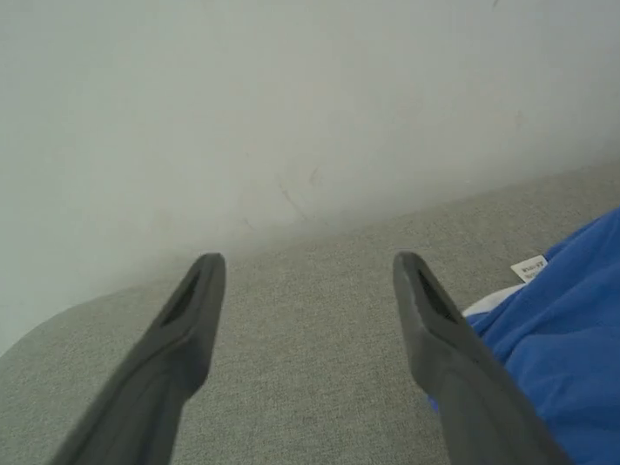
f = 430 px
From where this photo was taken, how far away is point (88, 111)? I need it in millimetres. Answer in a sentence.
Point (88, 111) appears at a camera distance of 403 mm.

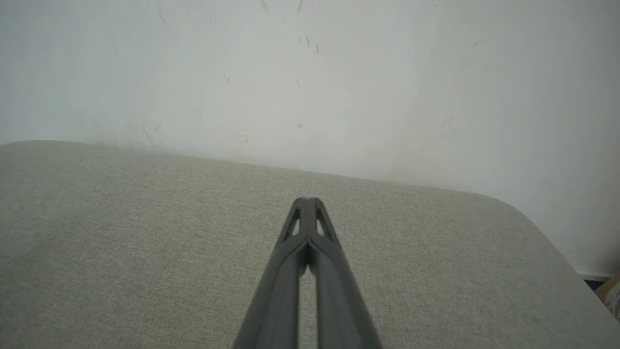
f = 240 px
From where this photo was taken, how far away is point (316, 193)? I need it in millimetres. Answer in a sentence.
Point (316, 193) appears at a camera distance of 371 mm.

